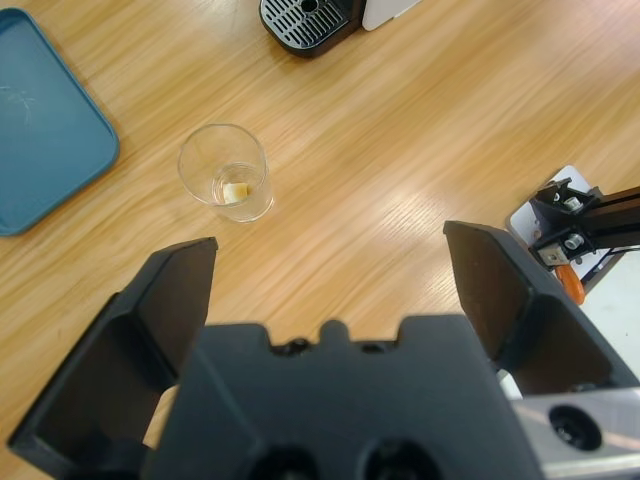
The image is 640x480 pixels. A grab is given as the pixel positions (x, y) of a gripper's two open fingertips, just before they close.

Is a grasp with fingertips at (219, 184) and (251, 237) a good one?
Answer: Yes

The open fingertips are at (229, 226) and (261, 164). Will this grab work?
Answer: Yes

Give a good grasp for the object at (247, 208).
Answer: [[223, 224], [276, 177]]

